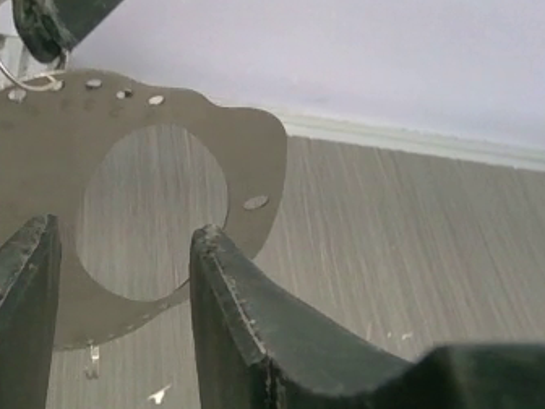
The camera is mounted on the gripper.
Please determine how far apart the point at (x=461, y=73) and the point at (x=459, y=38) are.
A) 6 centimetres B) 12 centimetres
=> A
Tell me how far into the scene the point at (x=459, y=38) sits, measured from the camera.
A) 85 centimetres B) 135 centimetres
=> A
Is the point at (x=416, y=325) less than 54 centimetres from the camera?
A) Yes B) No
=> B
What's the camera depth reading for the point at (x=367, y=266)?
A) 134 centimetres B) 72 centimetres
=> B
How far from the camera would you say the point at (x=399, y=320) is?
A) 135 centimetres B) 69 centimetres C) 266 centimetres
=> B
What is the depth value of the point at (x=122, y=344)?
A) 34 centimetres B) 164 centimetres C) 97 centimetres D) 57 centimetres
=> D
